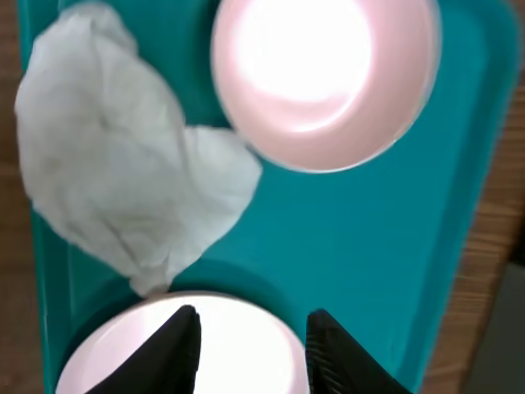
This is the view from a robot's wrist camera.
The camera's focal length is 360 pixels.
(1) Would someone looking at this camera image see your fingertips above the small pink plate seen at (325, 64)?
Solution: No.
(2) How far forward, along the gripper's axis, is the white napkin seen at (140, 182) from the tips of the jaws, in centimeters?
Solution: It's 12.2 cm.
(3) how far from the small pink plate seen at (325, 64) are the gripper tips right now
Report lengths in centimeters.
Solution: Looks like 17.6 cm.
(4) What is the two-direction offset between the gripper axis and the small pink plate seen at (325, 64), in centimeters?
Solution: It's 4.4 cm to the right and 5.0 cm up in the gripper's frame.
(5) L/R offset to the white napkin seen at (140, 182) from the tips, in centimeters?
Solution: 6.7 cm to the left.
